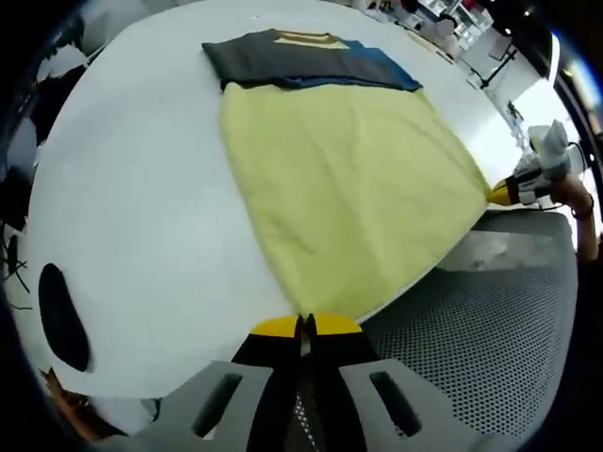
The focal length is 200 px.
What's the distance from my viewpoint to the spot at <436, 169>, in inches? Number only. 8.1
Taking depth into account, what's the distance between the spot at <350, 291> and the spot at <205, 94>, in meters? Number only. 0.230
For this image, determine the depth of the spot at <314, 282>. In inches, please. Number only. 5.2
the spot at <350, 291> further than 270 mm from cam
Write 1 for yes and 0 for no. 0
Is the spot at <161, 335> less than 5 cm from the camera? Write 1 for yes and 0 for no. 0
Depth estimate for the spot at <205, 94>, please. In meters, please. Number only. 0.155
